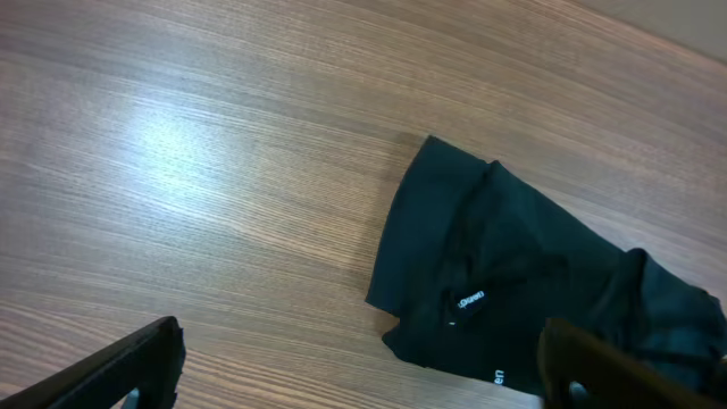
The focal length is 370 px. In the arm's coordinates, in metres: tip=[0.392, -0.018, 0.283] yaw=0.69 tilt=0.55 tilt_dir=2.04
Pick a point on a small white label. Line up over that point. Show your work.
Small white label: pixel (470, 298)
Spot straight below the gripper: (325, 259)
Offset right in the picture ~ 0.146 m
Offset up in the picture ~ -0.037 m
Picture right, in the arm's axes = (cos(yaw), sin(yaw)) = (cos(0.69), sin(0.69)) = (0.771, 0.637)
Picture up, in the arm's axes = (-sin(yaw), cos(yaw)) = (-0.637, 0.771)
Move = offset right * picture right + offset up * picture up = 0.146 * (0.771, 0.637) + (-0.037) * (-0.637, 0.771) = (0.136, 0.064) m
Goal = tip + move = (0.392, -0.018) + (0.136, 0.064) = (0.528, 0.046) m
Length of the move = sqrt(0.136**2 + 0.064**2) = 0.150 m
Lined up to begin with (within 0.02 m)? 0.150 >= 0.02, so no
